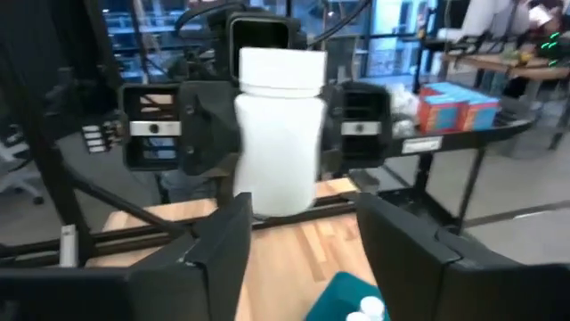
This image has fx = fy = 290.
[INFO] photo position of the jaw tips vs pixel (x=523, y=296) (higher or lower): Higher.
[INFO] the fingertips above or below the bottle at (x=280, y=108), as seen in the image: Below.
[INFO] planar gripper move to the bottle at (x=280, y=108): Left by 1.2 centimeters and up by 3.5 centimeters.
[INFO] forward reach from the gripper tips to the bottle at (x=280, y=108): 1.5 centimeters.
